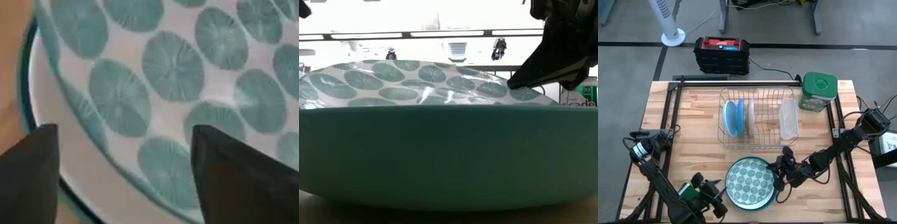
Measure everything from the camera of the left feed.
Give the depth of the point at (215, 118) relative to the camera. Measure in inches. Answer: 7.8
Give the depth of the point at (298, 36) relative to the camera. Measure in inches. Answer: 9.4
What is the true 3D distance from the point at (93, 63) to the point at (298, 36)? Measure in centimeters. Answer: 12.7
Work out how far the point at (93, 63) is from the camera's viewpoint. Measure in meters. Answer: 0.166
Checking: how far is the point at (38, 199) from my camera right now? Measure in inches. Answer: 3.1
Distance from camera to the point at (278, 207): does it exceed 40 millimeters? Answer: yes
